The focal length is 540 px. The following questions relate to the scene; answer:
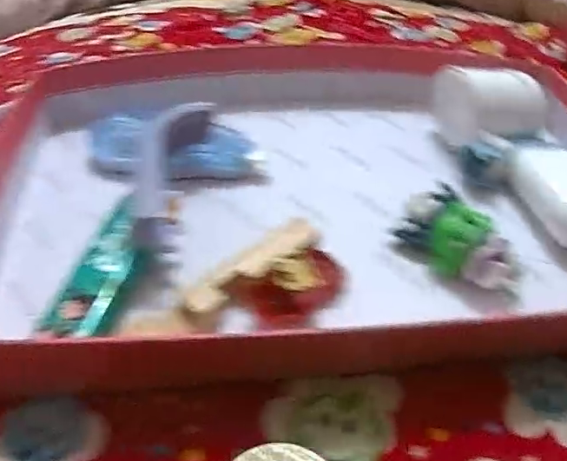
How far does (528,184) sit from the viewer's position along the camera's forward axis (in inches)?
8.34

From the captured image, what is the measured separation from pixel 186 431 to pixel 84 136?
0.170 m

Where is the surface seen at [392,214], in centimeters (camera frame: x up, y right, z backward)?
(0.7, 4.3, -21.1)

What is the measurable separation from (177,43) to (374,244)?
28.6 centimetres

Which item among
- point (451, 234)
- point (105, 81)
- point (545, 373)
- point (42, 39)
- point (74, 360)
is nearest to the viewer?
point (74, 360)

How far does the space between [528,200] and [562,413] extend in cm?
9.9

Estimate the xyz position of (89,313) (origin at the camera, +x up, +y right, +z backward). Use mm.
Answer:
(-24, -60, -155)

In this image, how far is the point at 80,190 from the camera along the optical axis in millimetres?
219

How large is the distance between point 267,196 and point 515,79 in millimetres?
134

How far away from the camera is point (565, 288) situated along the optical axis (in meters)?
0.187

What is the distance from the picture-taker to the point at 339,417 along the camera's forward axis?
0.473 feet

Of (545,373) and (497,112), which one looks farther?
(497,112)

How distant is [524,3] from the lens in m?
0.678

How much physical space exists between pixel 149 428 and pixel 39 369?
0.118 ft

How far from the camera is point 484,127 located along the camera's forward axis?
0.744 feet

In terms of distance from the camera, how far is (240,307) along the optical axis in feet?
0.556

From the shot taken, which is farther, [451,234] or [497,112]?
[497,112]

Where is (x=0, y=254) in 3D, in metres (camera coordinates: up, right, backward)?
(-0.005, -0.109, -0.186)

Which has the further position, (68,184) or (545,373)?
(68,184)

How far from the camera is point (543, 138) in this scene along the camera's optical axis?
239 millimetres

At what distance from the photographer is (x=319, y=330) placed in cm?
13.0

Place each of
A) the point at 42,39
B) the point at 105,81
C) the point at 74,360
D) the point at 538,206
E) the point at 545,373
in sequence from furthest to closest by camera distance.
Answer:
the point at 42,39 → the point at 105,81 → the point at 538,206 → the point at 545,373 → the point at 74,360

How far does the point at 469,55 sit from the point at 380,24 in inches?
8.89
